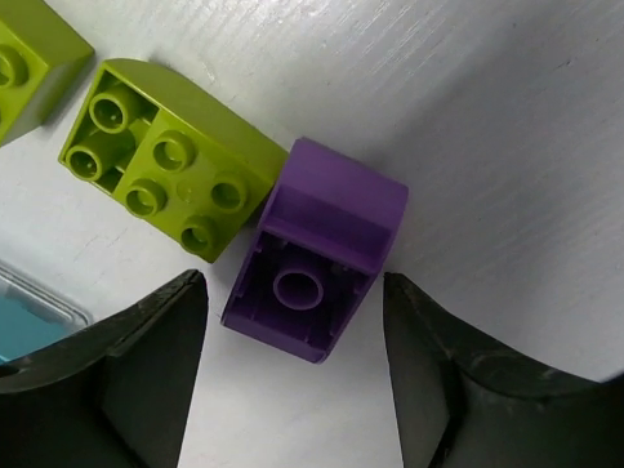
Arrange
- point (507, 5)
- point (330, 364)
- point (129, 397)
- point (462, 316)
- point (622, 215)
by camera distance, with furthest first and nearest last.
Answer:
point (330, 364) → point (462, 316) → point (622, 215) → point (507, 5) → point (129, 397)

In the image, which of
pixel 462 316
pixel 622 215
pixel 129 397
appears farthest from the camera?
pixel 462 316

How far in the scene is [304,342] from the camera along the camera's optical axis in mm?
142

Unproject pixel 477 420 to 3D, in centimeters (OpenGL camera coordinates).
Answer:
(2.1, -2.4, -6.5)

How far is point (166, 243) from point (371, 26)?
0.293 feet

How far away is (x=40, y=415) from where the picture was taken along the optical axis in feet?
0.20

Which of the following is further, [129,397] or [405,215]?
[405,215]

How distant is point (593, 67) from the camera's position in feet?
0.37

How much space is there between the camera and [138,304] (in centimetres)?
11.3

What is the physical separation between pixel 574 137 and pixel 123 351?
11.0cm

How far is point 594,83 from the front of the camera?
114 millimetres

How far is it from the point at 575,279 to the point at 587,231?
15mm

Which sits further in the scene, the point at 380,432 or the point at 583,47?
the point at 380,432

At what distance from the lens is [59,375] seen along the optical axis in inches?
2.85

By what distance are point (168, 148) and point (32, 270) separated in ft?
0.30

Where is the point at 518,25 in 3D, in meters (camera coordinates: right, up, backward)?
(0.046, 0.046, -0.110)

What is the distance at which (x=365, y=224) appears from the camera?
0.12 m

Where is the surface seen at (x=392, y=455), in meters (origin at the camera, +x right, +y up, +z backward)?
(0.031, -0.085, -0.195)

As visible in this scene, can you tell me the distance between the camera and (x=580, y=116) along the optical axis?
0.12m

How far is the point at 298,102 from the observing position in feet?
0.42

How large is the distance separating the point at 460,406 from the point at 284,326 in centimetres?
7.6

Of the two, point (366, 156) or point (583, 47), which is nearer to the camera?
point (583, 47)

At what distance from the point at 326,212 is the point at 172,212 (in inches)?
1.57
